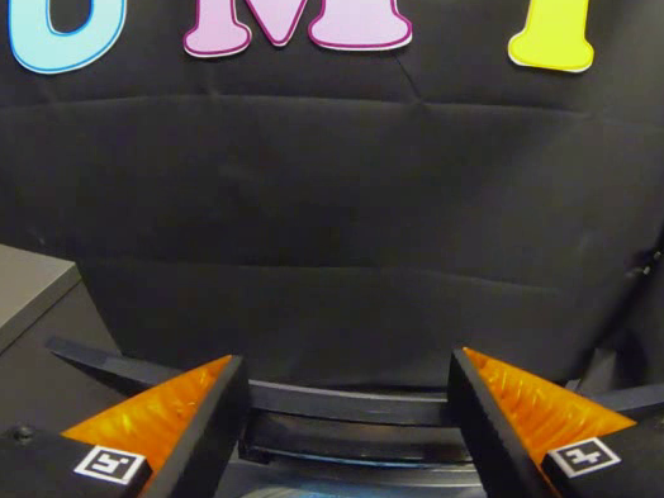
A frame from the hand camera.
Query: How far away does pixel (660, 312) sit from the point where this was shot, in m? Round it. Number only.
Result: 0.69
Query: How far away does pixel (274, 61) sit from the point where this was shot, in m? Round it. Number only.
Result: 0.57
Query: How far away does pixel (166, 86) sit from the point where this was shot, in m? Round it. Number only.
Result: 0.60
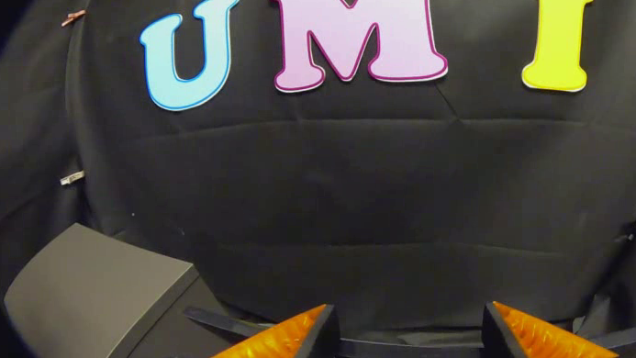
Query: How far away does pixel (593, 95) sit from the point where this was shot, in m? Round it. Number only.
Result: 0.41
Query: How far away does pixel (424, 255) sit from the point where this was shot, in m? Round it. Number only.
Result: 0.71
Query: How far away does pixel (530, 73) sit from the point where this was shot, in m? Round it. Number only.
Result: 0.45
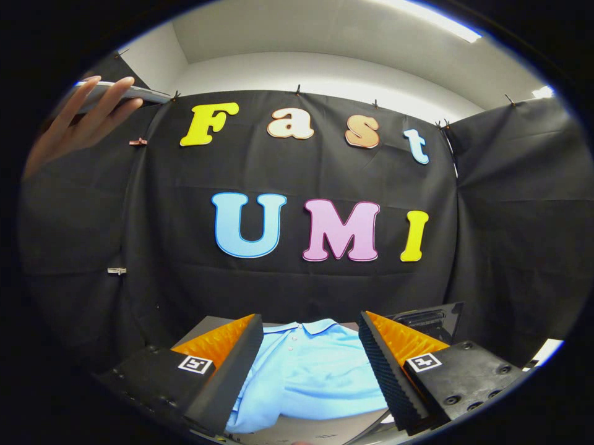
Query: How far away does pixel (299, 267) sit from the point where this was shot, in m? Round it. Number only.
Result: 0.87
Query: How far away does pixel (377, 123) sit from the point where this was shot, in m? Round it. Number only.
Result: 0.97
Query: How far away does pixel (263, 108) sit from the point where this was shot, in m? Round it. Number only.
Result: 0.89
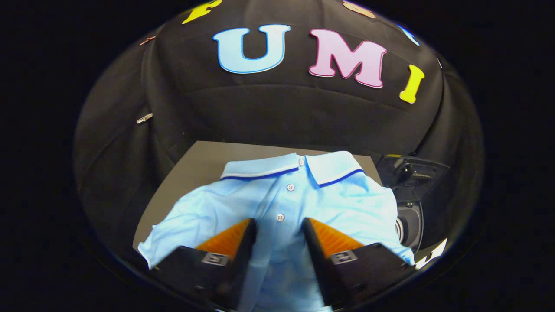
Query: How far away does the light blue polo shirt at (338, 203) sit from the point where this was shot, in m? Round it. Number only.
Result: 0.16
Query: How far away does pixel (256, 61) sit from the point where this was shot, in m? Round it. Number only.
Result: 0.44
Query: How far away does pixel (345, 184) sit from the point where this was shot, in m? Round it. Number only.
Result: 0.18
